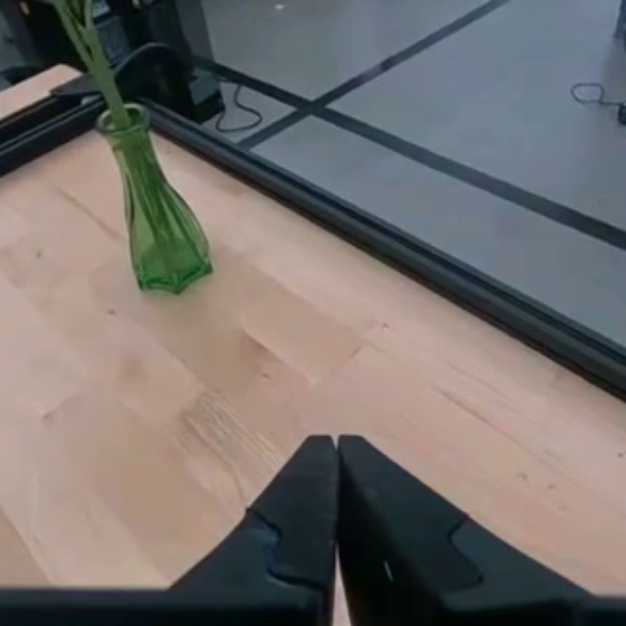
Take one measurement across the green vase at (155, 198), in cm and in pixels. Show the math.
Physical size ≈ 13.3 cm
Edges: (132, 105), (179, 292)
Apparent size = √((179 - 132)² + (292 - 105)²) = 193 px
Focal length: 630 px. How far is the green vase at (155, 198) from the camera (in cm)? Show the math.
Depth = focal length × physical size / apparent size = 630 × 13.3 / 193 = 43.4 cm
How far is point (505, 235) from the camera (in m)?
1.84
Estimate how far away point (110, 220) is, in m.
0.54
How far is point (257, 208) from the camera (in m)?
0.52
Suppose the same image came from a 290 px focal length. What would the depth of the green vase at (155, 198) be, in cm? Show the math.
Depth = focal length × physical size / apparent size = 290 × 13.3 / 193 = 20.0 cm
